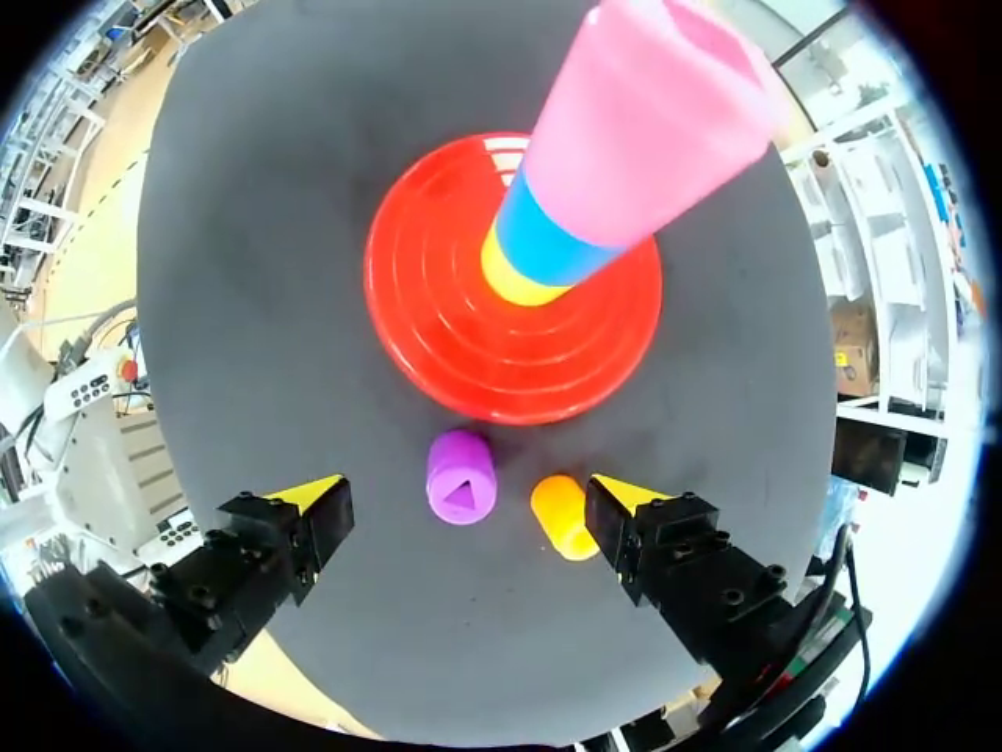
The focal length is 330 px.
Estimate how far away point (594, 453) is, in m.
0.20
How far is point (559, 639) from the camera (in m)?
0.20
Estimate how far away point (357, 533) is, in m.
0.19
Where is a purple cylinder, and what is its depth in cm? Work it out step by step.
Location: (462, 472)
Opposite edges: (426, 478), (497, 478)
Size in the image = 497 - 426 = 71 px
Actual size ≈ 3.1 cm
Depth = focal length * actual size / size in the image = 330 * 3.1 / 71 = 14.4 cm
